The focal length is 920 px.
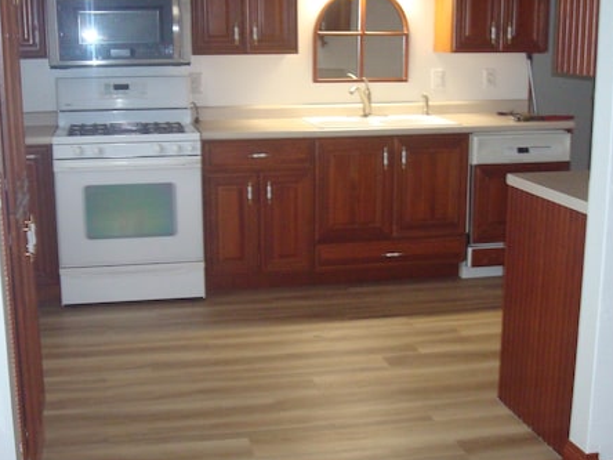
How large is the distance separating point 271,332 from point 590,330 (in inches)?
76.2

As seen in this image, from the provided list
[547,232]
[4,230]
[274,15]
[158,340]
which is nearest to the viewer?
[4,230]

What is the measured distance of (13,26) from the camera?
10.0 feet

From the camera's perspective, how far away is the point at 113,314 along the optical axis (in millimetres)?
4837

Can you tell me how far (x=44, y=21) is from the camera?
16.6 ft

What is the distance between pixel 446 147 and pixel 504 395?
198cm

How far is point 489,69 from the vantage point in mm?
5929

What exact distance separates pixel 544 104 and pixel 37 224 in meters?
3.33

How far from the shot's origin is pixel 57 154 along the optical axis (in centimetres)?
478

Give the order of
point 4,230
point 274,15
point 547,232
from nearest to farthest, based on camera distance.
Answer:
1. point 4,230
2. point 547,232
3. point 274,15

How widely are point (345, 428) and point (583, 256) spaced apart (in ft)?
3.61

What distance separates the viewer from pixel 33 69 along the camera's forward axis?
533 cm

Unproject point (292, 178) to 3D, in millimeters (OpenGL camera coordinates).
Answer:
(-81, 286, -5146)

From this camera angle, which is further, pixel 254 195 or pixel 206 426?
pixel 254 195

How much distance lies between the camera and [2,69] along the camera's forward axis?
2.71 metres

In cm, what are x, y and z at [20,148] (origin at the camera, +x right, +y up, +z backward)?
(-96, 27, -308)

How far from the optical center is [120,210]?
4.91 metres

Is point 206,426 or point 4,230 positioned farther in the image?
point 206,426

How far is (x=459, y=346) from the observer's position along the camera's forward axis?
432cm

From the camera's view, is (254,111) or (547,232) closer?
(547,232)

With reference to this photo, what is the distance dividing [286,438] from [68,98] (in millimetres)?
2742

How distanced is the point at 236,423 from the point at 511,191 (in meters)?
1.37

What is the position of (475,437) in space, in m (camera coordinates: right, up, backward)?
(0.62, -0.76, -3.37)
